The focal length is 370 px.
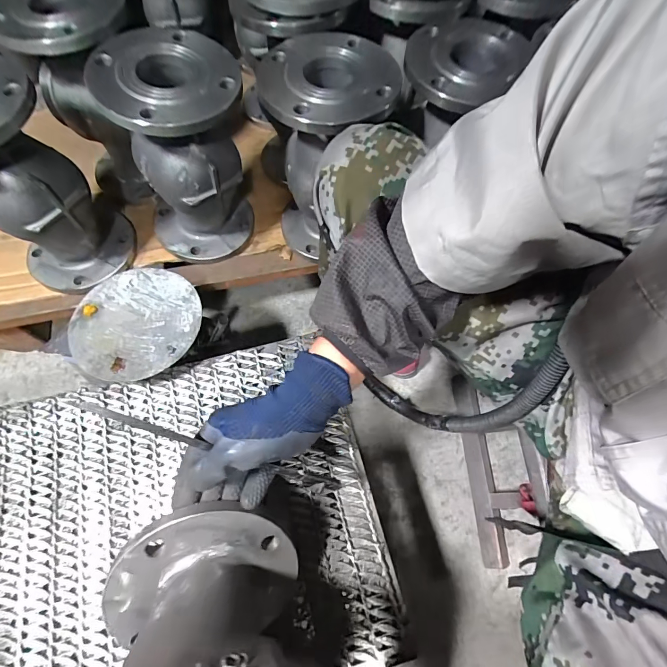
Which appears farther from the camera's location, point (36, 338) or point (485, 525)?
point (36, 338)

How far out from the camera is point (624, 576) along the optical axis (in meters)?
0.29

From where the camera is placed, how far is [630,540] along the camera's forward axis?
0.892ft

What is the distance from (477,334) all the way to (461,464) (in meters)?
0.38

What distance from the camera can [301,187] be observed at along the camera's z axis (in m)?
0.54

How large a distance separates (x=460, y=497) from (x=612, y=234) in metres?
0.56

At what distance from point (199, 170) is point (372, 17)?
28.5cm

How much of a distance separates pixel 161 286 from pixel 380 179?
34.9cm

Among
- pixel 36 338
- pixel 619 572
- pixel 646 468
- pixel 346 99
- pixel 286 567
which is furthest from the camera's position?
pixel 36 338

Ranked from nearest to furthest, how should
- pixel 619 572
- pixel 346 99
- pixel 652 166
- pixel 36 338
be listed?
pixel 652 166 < pixel 619 572 < pixel 346 99 < pixel 36 338

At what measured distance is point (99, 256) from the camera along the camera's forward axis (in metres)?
0.63

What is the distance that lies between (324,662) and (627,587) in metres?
0.30

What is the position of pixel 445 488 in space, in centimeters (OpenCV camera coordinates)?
(19.9, 27.5, 65.3)

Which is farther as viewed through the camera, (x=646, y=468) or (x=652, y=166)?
(x=646, y=468)

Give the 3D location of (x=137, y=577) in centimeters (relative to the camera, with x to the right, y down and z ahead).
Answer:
(-17.5, 21.8, 33.0)

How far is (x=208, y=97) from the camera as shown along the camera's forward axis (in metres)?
0.44

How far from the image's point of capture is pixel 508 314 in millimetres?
361

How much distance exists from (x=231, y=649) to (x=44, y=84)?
2.514 ft

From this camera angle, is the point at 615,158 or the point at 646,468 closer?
the point at 615,158

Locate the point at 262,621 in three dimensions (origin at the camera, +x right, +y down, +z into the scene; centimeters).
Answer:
(-7.4, 30.1, 38.5)

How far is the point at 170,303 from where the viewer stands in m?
0.51

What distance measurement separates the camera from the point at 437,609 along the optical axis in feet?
1.91

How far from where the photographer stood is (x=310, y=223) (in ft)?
2.17
